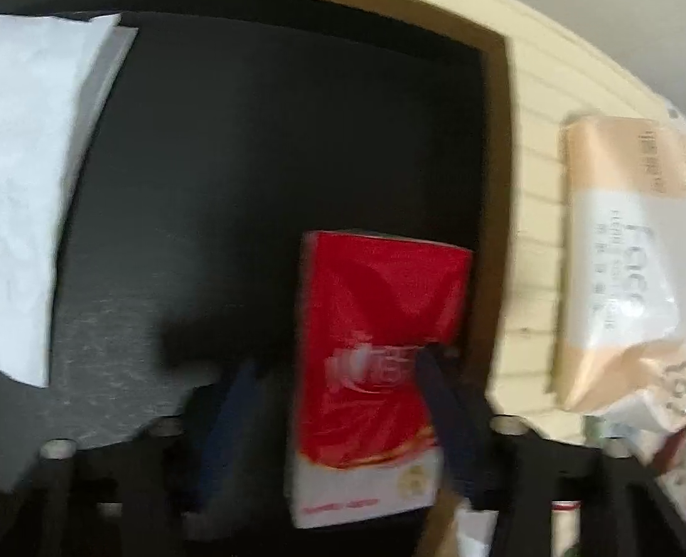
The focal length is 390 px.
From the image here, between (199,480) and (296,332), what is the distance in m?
0.059

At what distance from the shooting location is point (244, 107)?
0.106m

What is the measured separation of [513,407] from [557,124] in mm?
124

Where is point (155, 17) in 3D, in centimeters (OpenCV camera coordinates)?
(-6.2, -8.4, 9.4)

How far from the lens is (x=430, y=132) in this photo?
0.123m

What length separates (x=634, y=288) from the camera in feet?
0.375

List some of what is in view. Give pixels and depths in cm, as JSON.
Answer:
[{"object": "red tissue pack", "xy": [371, 366], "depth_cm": 11.4}]

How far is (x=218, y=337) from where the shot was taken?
0.366ft

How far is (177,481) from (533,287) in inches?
5.51

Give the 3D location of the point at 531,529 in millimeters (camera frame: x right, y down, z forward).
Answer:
(32, 43, 49)

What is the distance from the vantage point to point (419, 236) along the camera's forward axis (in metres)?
0.126

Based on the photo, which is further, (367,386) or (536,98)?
(536,98)

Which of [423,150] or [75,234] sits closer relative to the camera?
[75,234]

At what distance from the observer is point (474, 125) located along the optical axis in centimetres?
12.8

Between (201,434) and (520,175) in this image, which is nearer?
(201,434)

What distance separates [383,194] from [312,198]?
2.3cm

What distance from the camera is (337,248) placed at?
0.350ft

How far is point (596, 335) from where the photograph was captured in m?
0.120
